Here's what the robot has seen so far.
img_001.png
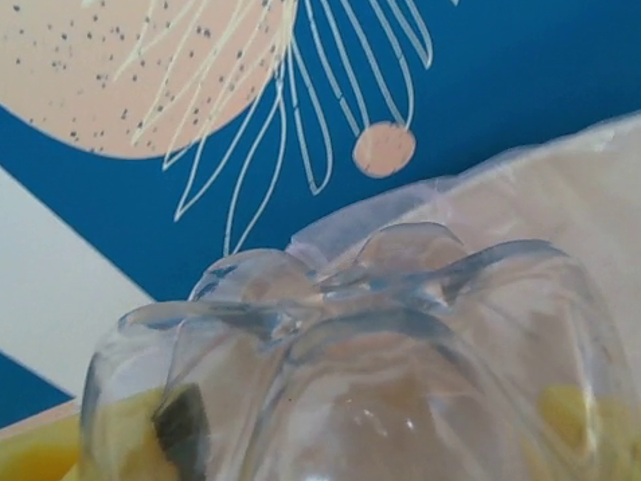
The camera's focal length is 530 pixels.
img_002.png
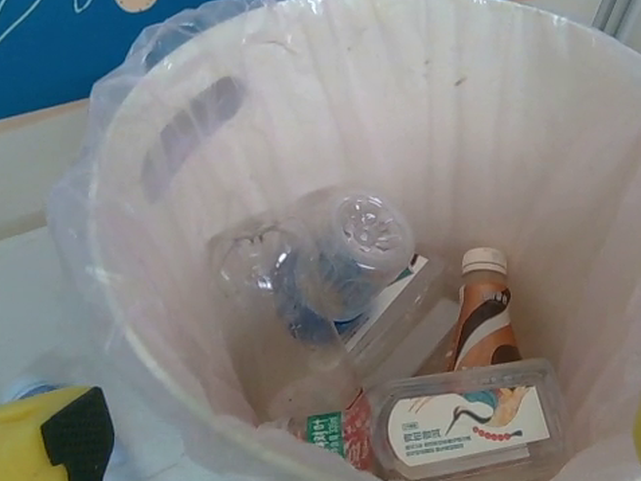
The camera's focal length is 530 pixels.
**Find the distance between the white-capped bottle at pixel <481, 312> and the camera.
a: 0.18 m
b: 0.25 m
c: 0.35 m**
c

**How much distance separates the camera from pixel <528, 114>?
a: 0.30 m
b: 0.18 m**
a

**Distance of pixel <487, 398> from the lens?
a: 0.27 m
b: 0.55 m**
a

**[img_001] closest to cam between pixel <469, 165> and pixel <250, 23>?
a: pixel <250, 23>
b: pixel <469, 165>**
a

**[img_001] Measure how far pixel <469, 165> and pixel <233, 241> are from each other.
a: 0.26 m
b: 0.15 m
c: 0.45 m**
b

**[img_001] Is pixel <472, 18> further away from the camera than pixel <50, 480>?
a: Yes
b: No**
a

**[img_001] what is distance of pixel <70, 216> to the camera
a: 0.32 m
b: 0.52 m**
a

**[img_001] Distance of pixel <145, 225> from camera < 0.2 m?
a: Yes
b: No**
b

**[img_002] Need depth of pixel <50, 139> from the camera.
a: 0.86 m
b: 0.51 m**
b

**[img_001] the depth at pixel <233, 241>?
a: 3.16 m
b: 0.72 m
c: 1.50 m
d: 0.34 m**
d

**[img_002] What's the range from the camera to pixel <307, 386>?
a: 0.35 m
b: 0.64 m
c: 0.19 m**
a

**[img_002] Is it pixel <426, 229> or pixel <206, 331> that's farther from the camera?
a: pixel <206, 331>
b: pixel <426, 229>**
b

